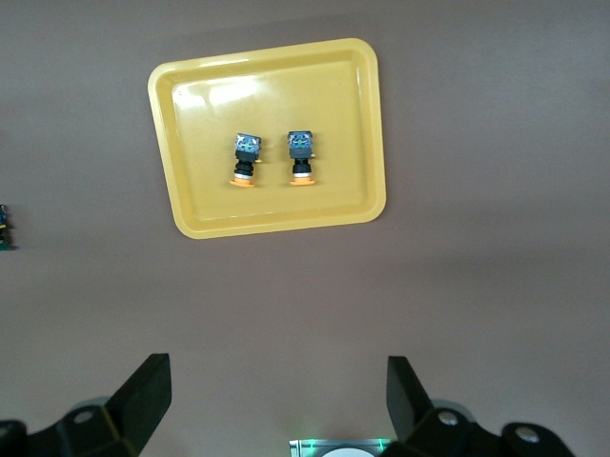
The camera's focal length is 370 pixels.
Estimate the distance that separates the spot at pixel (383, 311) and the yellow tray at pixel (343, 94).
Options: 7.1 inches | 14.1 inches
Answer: 14.1 inches
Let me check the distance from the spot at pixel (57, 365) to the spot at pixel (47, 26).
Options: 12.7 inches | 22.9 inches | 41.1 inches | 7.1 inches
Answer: 22.9 inches
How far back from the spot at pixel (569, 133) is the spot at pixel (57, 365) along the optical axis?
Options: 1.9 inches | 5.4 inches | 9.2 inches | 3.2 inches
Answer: 5.4 inches
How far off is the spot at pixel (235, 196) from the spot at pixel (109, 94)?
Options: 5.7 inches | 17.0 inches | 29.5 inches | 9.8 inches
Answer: 9.8 inches
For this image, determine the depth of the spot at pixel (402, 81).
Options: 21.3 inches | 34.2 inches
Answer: 21.3 inches
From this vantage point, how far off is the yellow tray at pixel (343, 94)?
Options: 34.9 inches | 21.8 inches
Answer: 21.8 inches
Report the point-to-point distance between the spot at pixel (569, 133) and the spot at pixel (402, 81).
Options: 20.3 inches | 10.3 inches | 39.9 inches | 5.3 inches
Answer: 10.3 inches
